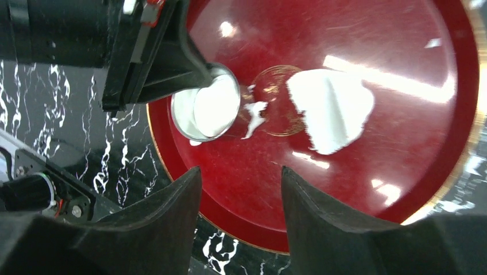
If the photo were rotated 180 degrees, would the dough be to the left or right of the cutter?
Left.

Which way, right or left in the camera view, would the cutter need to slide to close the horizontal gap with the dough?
Right.

